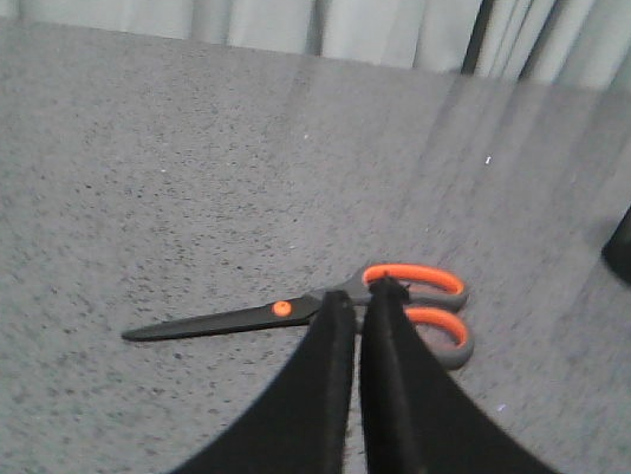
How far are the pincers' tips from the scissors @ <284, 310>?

20.7 cm.

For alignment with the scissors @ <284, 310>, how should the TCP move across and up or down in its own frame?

3.9 cm left, 11.1 cm down.

